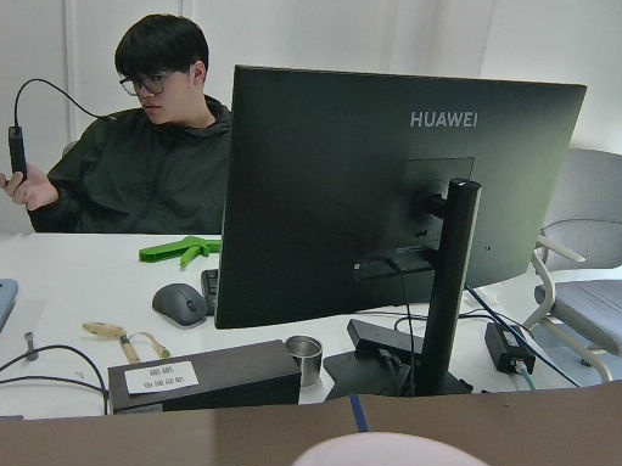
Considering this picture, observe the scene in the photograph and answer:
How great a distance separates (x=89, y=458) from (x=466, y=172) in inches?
20.90

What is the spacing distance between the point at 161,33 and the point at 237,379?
2.864 ft

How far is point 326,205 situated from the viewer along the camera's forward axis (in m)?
0.659

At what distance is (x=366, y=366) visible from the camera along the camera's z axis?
2.597 ft

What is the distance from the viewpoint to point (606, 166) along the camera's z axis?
1883mm

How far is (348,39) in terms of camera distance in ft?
7.688

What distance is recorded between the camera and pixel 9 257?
1087 mm

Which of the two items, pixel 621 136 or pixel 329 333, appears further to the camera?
pixel 621 136

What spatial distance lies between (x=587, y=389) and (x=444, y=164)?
1.076 ft

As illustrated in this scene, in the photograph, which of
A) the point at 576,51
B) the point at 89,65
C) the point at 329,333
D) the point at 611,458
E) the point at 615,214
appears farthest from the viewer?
the point at 89,65

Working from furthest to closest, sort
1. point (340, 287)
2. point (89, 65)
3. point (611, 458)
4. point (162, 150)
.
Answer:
point (89, 65) → point (162, 150) → point (340, 287) → point (611, 458)

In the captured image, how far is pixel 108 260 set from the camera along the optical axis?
1.105 meters

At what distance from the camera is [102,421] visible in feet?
1.895

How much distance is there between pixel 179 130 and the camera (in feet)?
4.584

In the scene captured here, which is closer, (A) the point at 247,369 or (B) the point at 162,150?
(A) the point at 247,369

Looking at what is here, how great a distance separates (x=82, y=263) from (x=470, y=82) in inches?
30.94

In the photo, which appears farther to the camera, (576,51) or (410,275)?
(576,51)

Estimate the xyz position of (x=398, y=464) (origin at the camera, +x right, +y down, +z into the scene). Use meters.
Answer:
(0.022, 0.057, 0.141)

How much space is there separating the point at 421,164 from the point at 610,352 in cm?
121.6

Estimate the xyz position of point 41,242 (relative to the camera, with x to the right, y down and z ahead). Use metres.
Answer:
(-0.533, 0.018, 1.151)

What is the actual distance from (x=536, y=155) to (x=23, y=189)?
1.001 meters

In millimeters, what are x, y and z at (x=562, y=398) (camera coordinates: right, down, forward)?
(300, 198, 665)

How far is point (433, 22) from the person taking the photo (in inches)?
80.54
